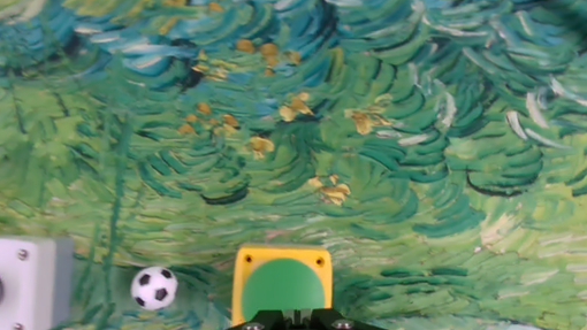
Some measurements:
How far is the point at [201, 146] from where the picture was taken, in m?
0.457
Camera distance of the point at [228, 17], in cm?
46.7
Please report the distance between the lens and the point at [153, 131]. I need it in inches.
17.9
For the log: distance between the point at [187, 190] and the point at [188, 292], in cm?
8.8
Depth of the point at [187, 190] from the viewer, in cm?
45.3
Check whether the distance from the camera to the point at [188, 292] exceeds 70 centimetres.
No.
